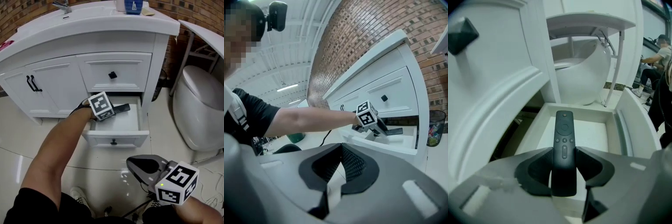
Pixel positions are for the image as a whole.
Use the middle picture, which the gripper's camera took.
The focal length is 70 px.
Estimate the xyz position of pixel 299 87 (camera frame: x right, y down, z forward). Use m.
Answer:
(-2.426, -1.635, 4.010)

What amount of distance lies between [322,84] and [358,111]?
2.103m

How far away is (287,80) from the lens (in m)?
3.095

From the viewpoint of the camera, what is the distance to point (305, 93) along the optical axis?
4784 mm

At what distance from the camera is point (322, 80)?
2.043m

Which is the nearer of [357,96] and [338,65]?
[357,96]

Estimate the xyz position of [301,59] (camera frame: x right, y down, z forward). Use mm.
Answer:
(-1504, -2234, 2224)

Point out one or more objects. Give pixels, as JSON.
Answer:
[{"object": "waste bin", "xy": [436, 127]}]

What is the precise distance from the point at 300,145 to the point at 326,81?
194.3 centimetres

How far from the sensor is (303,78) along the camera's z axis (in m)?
3.585

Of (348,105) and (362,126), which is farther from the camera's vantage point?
(348,105)

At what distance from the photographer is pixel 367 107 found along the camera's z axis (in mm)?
229

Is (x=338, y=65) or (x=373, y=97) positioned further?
(x=338, y=65)

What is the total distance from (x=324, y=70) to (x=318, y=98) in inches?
58.30

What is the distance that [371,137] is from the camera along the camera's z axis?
36.9cm

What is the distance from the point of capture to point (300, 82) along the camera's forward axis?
3.710 meters

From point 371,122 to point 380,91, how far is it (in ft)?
0.633

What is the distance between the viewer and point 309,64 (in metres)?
2.584
